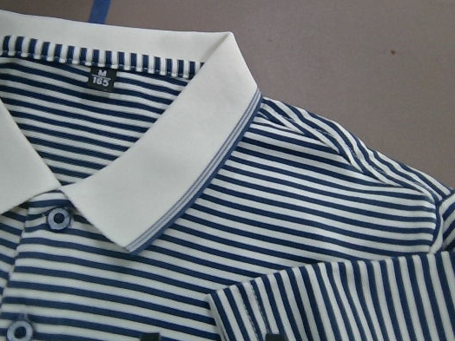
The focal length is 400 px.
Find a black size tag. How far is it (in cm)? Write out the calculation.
Location: (102, 79)
Edge pixels: (89, 76), (114, 81)
Size in the image = √((114 − 89)² + (81 − 76)²) = 25 px
Real size ≈ 1.3 cm
Distance = focal length × real size ÷ size in the image = 400 × 1.3 ÷ 25 = 20.8 cm
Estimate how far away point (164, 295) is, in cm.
18.6
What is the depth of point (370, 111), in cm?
23.8
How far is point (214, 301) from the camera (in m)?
0.19
